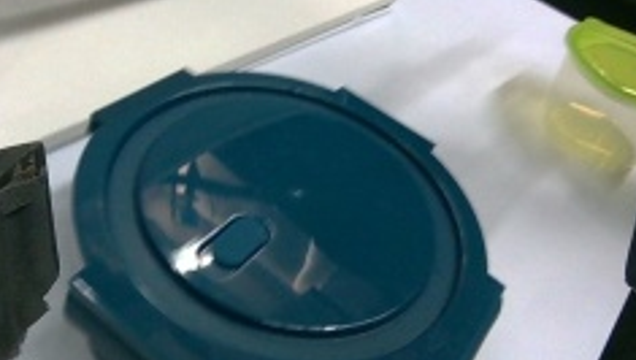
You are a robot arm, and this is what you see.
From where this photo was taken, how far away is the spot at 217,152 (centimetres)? 21.3 centimetres
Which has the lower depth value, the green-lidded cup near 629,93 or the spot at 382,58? the green-lidded cup near 629,93
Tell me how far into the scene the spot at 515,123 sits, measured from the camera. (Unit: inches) 16.7 inches
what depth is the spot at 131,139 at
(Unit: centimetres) 20.7 centimetres
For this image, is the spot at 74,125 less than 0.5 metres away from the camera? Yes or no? yes
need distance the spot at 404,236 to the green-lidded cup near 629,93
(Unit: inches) 9.1 inches
